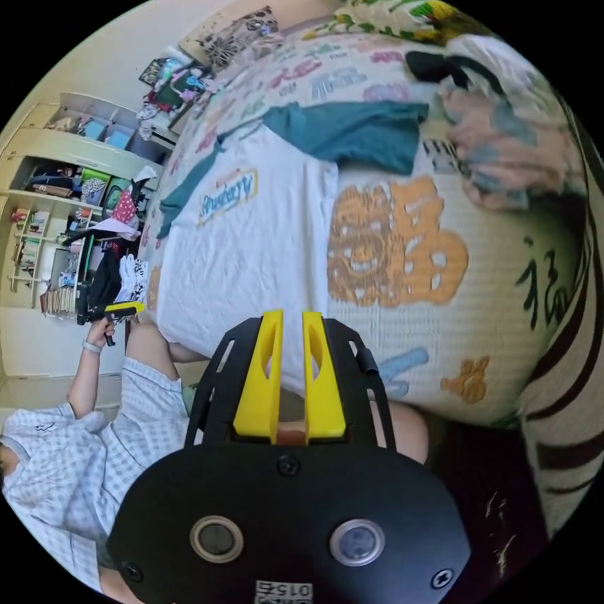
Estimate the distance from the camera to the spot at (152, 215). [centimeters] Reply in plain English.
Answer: That's 70.9 centimetres.
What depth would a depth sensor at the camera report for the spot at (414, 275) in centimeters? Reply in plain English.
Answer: About 19.0 centimetres.
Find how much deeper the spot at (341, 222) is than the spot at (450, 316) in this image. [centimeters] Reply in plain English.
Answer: Estimated 7.1 centimetres.
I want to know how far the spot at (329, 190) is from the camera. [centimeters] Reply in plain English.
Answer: Around 25.1 centimetres.
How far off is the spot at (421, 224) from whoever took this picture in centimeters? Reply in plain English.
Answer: Maybe 18.9 centimetres.
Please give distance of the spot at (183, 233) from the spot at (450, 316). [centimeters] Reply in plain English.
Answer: Best guess: 59.3 centimetres.
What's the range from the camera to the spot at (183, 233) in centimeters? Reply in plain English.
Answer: Around 45.6 centimetres.
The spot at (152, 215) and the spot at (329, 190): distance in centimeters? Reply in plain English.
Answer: Somewhere around 91.1 centimetres.
